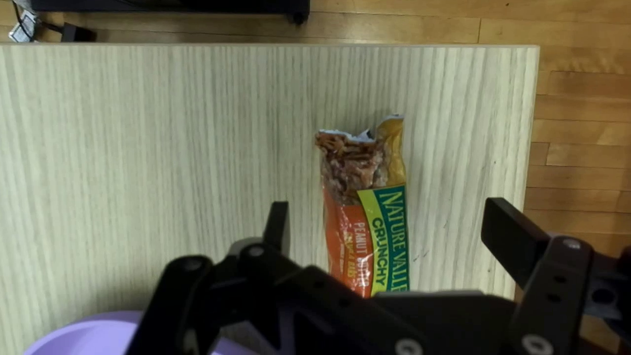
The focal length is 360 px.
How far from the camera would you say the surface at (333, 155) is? 18.2cm
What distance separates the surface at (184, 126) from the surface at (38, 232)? 10.7cm
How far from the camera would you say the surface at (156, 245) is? 20.9cm
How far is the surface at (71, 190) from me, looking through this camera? 20.3cm
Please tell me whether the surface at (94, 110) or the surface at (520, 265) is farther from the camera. the surface at (94, 110)
